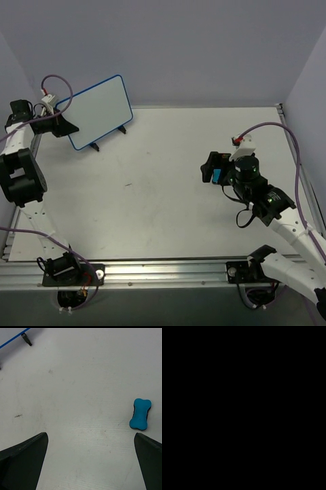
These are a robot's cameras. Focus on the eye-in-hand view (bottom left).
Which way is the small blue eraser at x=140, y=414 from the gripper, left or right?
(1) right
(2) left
1
